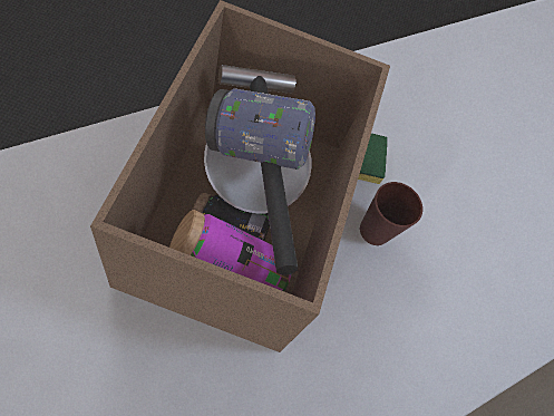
Range to the cup at (395,209)? Tell me briefly.
83.2 cm or so.
What's the camera's distance to the jar at (260,127)? Tell me briefly.
62.0 cm or so.
In this picture, how far from the camera is the hammer at (269,167)? Tell me briefly.
Looks like 64.5 cm.
Tell me whether the spot at (31,27) is closer to the camera than the spot at (165,306). True or false?
false
